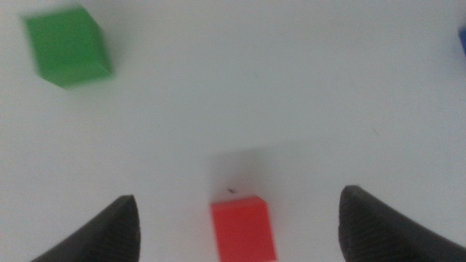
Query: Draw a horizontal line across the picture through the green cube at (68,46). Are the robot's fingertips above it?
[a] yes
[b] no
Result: b
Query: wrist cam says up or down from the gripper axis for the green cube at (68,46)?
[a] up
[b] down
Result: a
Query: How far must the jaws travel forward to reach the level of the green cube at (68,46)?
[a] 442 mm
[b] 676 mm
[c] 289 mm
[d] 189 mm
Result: d
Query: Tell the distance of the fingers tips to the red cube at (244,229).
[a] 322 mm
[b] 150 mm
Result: b
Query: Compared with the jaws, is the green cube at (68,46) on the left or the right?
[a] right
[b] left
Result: b
